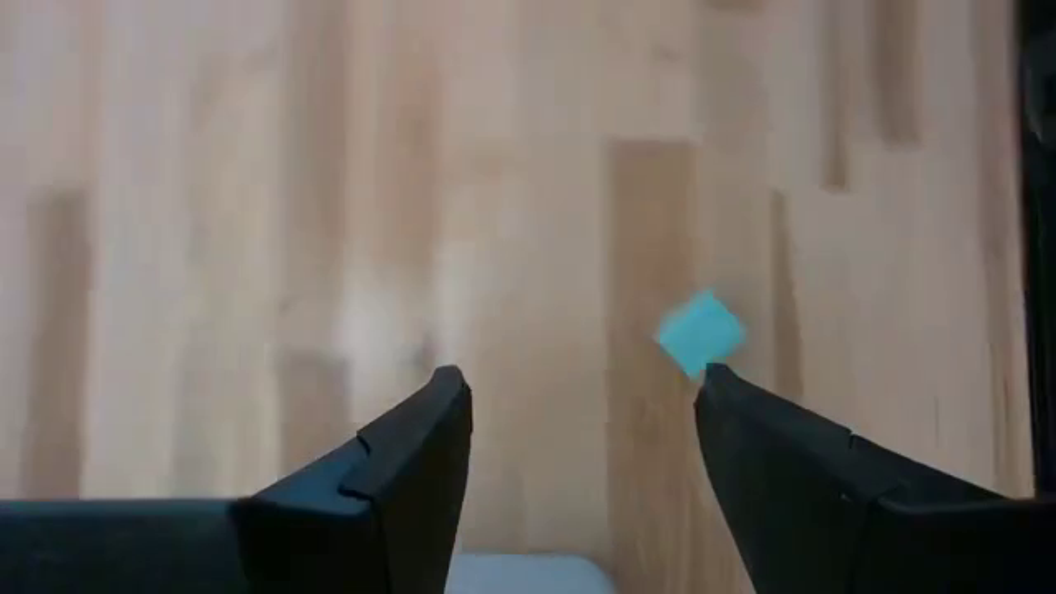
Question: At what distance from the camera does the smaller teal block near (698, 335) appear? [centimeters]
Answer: ~27.3 cm

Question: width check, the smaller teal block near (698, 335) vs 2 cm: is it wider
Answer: yes

